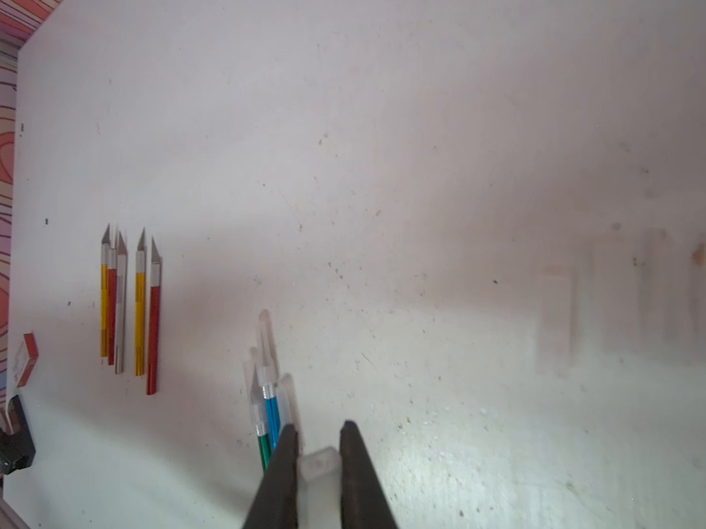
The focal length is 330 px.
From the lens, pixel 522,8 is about 164 mm away.
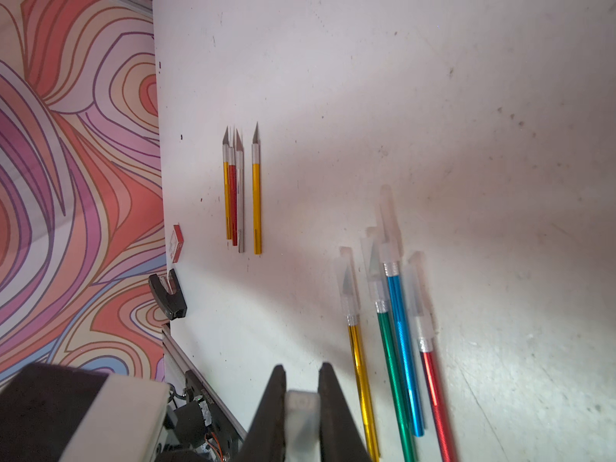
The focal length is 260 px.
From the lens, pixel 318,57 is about 213 mm away.
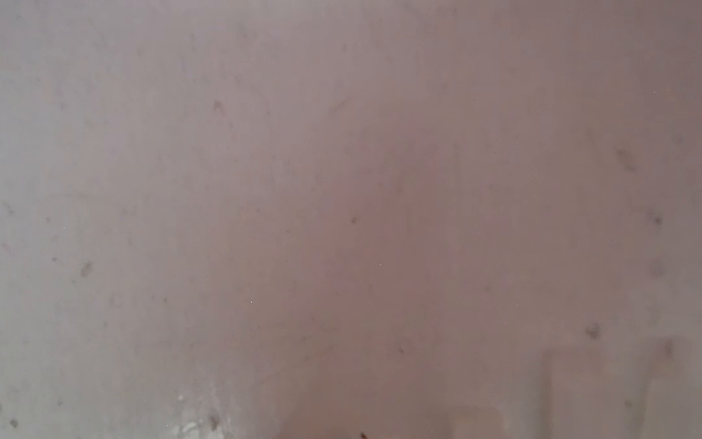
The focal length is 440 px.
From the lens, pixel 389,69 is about 87 mm away.
